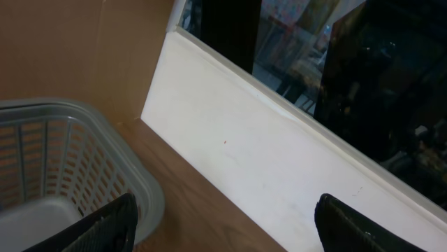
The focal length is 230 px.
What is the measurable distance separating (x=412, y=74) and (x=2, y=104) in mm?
748

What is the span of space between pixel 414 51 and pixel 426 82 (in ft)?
0.23

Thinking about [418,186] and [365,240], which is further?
[418,186]

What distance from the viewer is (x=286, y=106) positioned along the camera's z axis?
2.002 ft

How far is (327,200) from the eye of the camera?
0.09 meters

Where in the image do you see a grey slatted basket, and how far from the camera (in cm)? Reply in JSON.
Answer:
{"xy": [63, 140], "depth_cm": 42.8}

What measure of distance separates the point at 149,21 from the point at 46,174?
18.10 inches

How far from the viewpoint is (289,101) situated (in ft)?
2.02

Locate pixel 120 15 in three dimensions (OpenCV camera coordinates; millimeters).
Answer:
(-263, -277, 564)

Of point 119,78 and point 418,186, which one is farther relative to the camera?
point 119,78

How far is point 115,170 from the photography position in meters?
0.39

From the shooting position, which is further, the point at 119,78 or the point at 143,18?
the point at 119,78

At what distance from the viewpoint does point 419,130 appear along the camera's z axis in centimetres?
49.5

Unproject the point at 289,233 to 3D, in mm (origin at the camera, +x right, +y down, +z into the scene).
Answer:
(200, 335, 702)

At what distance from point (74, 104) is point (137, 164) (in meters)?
0.17

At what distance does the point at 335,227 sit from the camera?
0.260 feet

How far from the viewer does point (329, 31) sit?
520mm

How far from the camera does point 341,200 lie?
59.0cm
